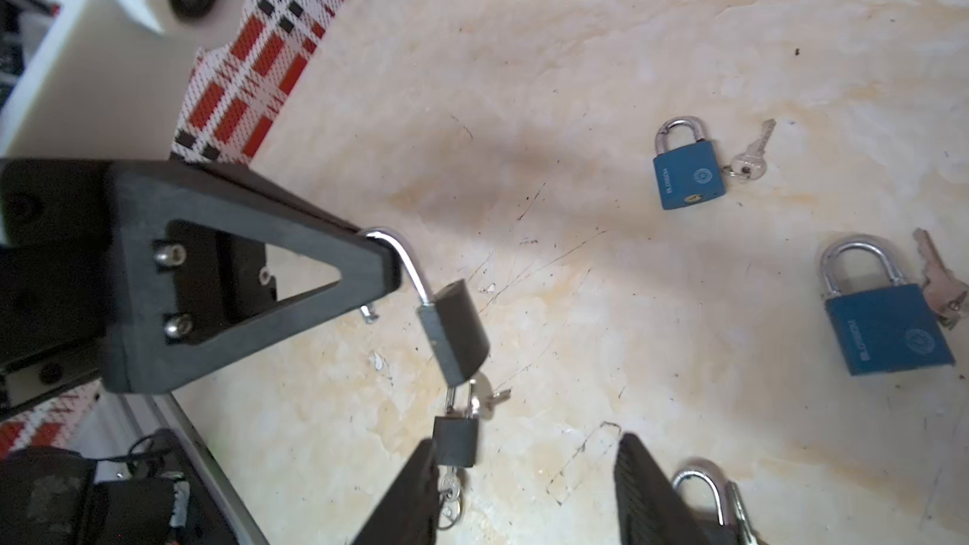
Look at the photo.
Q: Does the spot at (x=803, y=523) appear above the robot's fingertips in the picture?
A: No.
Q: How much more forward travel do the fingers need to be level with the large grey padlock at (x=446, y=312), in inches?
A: 1.8 inches.
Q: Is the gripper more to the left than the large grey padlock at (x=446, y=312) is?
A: no
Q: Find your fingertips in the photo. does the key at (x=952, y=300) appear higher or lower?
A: In the photo, the key at (x=952, y=300) appears higher than the fingertips.
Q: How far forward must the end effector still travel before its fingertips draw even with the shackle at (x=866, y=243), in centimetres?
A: Approximately 11.9 centimetres.
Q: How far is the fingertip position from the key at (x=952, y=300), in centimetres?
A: 22.0 centimetres in a straight line.
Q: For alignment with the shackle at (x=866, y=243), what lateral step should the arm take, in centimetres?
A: Something like 17.9 centimetres right.
